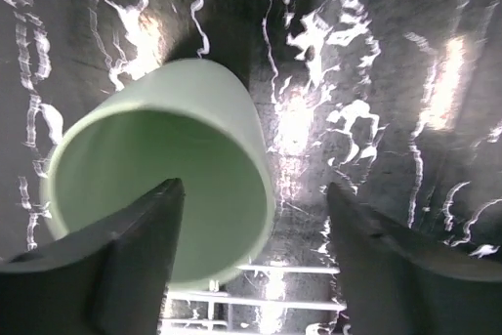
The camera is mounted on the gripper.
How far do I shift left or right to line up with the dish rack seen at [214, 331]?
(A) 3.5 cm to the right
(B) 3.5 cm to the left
B
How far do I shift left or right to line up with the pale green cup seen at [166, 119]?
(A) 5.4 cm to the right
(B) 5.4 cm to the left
B
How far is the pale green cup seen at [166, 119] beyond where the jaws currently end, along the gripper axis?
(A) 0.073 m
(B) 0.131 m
A
